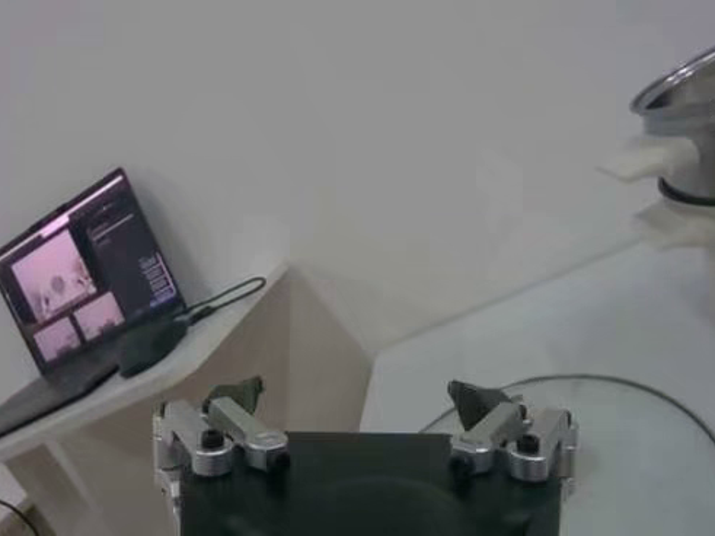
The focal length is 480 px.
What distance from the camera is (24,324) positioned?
869 millimetres

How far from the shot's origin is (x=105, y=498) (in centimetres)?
99.0

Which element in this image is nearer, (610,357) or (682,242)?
(682,242)

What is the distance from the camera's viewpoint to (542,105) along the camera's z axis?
64.3cm

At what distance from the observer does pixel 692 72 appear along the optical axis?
1.398ft

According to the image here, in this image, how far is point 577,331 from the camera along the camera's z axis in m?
0.557

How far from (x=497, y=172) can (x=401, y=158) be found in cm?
13.6

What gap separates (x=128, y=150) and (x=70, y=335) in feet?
1.178

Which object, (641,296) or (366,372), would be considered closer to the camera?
(641,296)

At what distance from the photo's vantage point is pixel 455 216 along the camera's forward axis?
70.6 centimetres

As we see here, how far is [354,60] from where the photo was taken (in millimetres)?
669

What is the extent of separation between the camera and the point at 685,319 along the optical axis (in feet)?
1.584

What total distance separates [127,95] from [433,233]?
0.525m

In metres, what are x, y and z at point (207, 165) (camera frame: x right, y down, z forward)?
(-0.239, -0.162, 0.750)

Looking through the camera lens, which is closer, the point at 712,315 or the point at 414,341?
the point at 712,315

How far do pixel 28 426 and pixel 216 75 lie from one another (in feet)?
1.763

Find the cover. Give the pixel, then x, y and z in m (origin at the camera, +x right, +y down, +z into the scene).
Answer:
[657,436], at (0.234, 0.131, 0.379)

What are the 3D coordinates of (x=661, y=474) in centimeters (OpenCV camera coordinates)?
(21.9, 14.9, 35.1)
